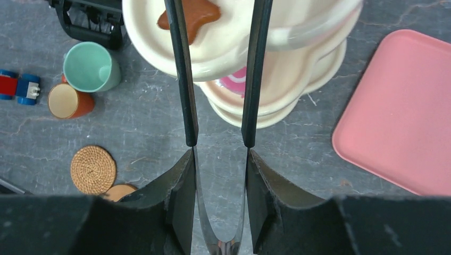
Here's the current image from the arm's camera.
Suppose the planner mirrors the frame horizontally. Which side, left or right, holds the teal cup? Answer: right
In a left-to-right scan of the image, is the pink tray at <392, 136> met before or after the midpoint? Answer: after
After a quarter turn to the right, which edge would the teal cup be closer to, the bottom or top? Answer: top
